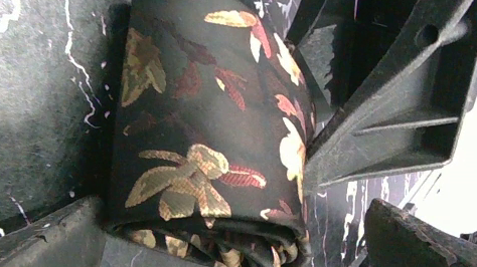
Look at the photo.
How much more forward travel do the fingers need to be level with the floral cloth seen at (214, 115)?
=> 0.014 meters
